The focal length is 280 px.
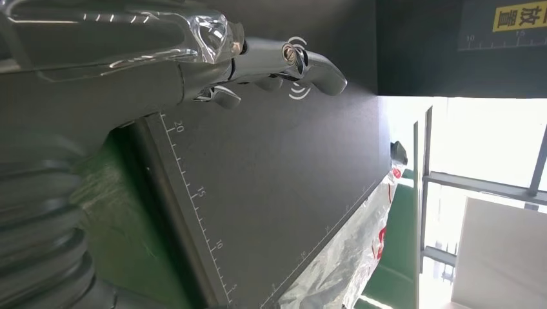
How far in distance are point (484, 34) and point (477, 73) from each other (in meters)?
0.033

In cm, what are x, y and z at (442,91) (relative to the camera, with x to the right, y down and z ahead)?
(16.9, -6.7, 27.9)

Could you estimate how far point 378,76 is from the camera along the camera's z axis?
31.3 cm

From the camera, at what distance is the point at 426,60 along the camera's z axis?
0.280 meters

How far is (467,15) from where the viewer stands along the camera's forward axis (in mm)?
251

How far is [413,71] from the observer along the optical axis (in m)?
0.290

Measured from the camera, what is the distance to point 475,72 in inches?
10.14

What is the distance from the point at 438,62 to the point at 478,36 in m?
0.036

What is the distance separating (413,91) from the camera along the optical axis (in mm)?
295

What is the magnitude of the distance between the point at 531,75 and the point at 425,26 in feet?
0.325

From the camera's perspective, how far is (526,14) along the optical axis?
22.7 cm

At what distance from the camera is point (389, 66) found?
0.991 feet

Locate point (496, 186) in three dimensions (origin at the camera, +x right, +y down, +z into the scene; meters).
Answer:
(1.627, 0.216, 2.016)

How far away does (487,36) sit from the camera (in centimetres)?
24.6

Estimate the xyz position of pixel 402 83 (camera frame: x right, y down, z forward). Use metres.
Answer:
(0.139, -0.080, 0.300)

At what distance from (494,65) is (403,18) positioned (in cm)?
9.5
